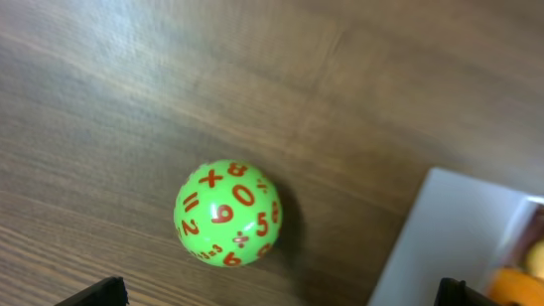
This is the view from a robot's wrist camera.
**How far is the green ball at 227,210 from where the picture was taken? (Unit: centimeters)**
Around 17.3 cm.

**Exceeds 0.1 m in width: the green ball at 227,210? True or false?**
False.

